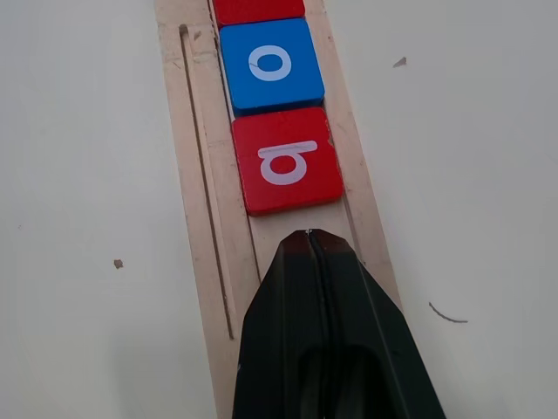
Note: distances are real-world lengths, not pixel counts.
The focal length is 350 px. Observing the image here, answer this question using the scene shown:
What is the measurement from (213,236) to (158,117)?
56 millimetres

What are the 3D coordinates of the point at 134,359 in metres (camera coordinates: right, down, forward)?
(-0.048, 0.051, 0.117)

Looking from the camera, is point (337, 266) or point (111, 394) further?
point (111, 394)

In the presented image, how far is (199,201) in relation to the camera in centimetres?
11.1

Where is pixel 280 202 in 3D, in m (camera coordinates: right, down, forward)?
(0.002, -0.002, 0.106)

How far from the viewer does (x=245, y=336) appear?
2.55 inches

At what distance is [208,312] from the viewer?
4.12 inches

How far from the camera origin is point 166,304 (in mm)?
121

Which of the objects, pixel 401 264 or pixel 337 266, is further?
pixel 401 264

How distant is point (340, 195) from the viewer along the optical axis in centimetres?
11.1

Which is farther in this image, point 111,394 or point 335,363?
point 111,394

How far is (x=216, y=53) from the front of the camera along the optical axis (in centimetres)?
12.1

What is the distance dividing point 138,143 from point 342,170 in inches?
3.01

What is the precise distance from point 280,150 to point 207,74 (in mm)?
39

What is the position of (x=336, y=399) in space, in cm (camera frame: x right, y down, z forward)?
(1.1, 3.5, 6.2)

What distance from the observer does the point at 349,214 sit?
11.5 centimetres

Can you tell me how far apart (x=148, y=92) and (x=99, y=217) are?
51 millimetres

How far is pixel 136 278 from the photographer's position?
4.79 inches

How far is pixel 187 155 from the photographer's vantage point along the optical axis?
115 mm

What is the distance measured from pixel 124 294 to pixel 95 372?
0.027 metres

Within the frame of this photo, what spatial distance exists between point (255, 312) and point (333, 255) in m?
0.021
